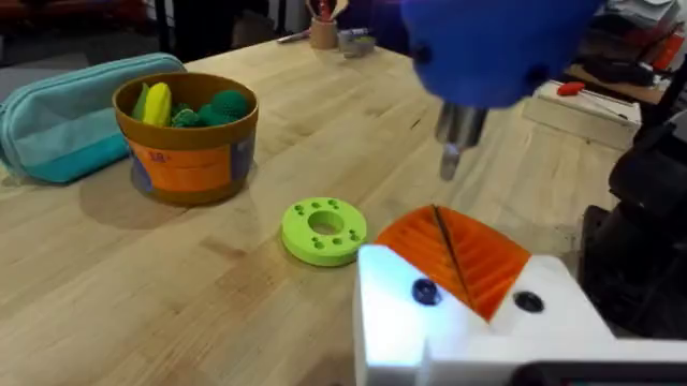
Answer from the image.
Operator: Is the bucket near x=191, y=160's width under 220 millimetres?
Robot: Yes.
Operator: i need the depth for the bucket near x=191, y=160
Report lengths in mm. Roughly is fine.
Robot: 369 millimetres.
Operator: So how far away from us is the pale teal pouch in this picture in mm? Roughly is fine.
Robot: 391 millimetres.
